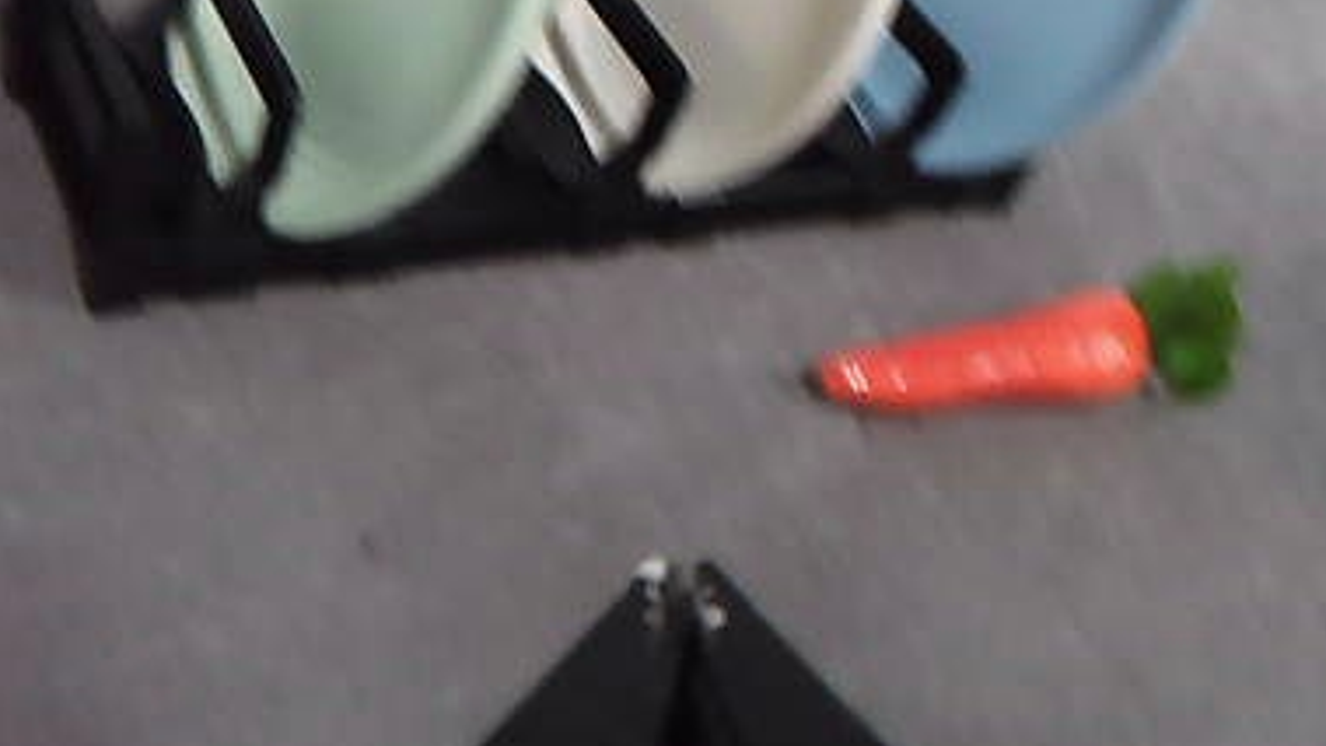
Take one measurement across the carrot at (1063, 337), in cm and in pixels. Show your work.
True size ≈ 15.3 cm
Opposite edges: (850, 348), (1241, 328)
Apparent size = √((1241 − 850)² + (348 − 328)²) = 392 px
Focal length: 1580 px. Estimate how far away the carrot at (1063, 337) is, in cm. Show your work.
Distance from the camera = focal length × true size ÷ apparent size = 1580 × 15.3 ÷ 392 = 61.7 cm
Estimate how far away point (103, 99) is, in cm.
46.3
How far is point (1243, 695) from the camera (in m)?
0.537
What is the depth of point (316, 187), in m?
0.514
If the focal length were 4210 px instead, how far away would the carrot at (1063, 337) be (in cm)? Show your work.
Distance from the camera = focal length × true size ÷ apparent size = 4210 × 15.3 ÷ 392 = 164.3 cm
